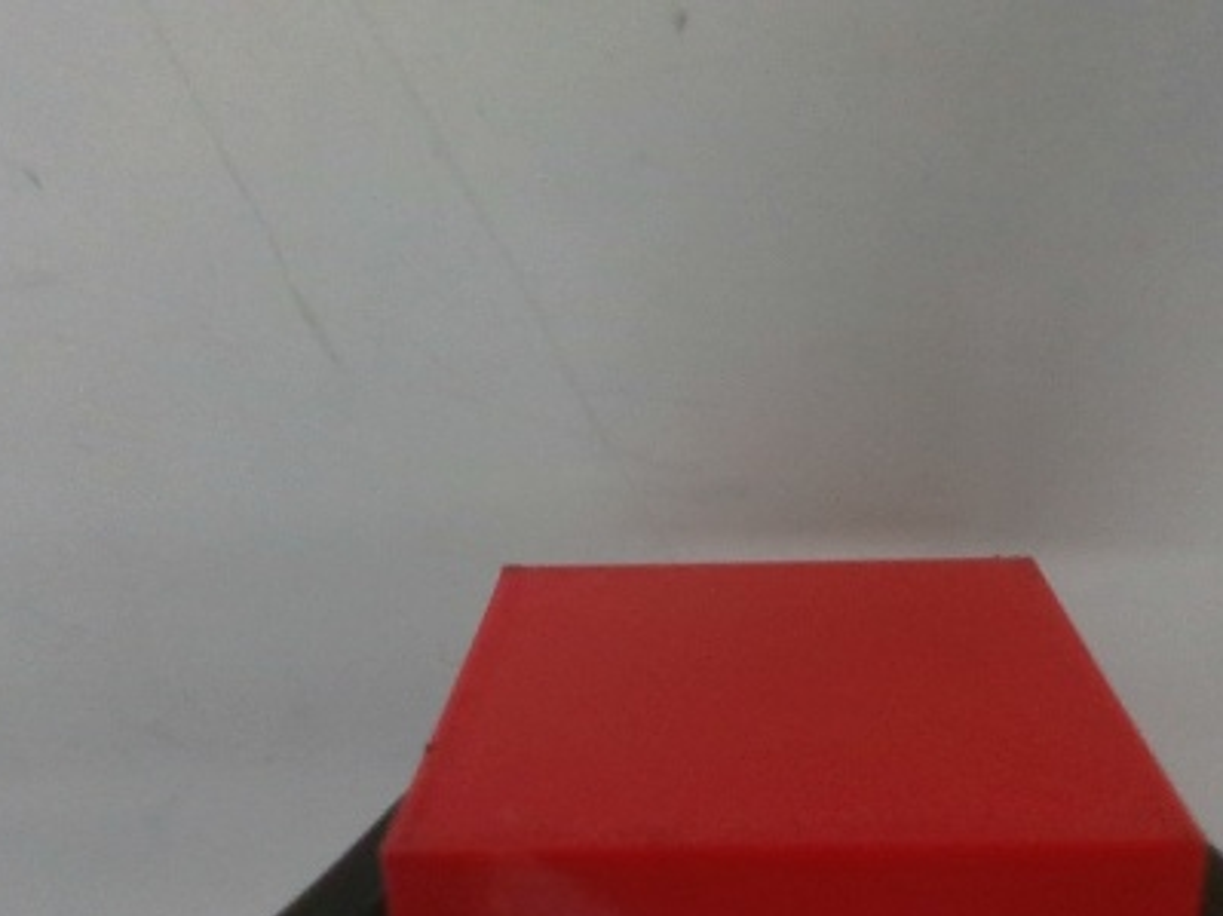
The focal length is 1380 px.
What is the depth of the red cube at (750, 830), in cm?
9.3
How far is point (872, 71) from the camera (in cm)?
15.8
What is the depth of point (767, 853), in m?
0.088
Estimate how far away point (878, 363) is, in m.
0.164
